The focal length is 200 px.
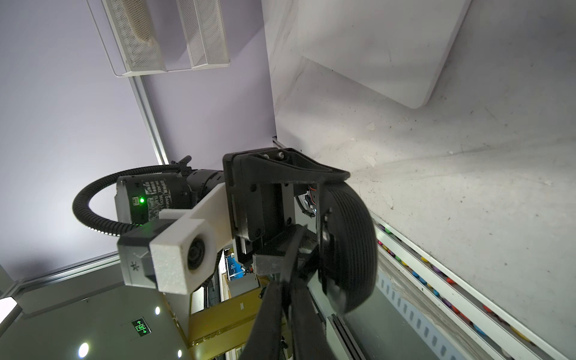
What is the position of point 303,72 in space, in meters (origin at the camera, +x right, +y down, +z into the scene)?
(0.041, -0.210, 0.441)

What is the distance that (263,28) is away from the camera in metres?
0.647

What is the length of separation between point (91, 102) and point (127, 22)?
25.6 centimetres

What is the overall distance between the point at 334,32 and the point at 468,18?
17.7cm

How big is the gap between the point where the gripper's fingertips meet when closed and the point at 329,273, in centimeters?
2.9

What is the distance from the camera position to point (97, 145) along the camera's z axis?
0.594 metres

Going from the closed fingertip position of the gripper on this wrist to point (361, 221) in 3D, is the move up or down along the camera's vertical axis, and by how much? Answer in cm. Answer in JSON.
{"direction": "up", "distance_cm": 2.8}

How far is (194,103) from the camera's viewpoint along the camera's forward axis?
0.656m

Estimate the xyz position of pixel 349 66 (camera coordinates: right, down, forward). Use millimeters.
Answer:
(91, -143, 283)

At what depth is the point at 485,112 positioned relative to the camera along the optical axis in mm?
162

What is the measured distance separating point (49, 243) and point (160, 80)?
59.8 cm

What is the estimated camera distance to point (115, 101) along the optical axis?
0.574 metres

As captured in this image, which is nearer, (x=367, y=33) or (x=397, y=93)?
(x=397, y=93)

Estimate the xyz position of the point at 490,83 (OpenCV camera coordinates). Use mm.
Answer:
(159, -66, 156)

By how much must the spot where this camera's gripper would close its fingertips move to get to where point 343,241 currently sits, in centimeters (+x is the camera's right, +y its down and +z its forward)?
(2.9, -2.0, 0.5)

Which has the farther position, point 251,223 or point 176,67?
point 176,67

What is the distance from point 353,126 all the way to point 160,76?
23.25 inches

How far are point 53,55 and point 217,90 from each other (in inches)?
15.47

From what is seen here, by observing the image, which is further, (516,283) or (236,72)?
(236,72)

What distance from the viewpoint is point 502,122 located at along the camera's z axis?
154mm

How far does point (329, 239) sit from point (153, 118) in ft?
2.272

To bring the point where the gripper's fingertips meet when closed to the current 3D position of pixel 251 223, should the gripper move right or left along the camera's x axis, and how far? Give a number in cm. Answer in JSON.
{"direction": "left", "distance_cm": 3.0}

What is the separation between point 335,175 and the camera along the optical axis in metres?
0.146

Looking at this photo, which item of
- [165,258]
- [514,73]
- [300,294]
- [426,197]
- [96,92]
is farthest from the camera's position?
[96,92]

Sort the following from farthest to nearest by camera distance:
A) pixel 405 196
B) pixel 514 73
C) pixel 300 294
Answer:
pixel 405 196, pixel 514 73, pixel 300 294

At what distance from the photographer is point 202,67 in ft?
1.842

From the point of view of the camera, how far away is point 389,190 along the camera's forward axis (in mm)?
276
